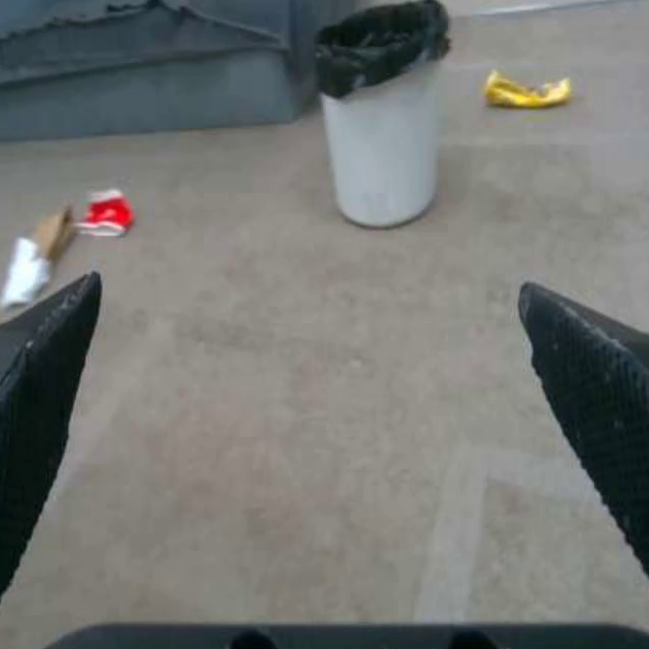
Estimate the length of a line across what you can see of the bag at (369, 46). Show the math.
Physical span ≈ 23.5 cm
Opposite edges: (317, 67), (448, 17)
Apparent span = √((448 - 317)² + (67 - 17)²) = 140 px
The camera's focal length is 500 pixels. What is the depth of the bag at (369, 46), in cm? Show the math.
Distance = focal length × physical span / apparent span = 500 × 23.5 / 140 = 83.9 cm
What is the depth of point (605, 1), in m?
1.597
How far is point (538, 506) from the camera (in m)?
0.542
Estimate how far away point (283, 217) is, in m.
1.088
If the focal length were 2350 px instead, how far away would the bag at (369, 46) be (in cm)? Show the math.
Distance = focal length × physical span / apparent span = 2350 × 23.5 / 140 = 394.5 cm
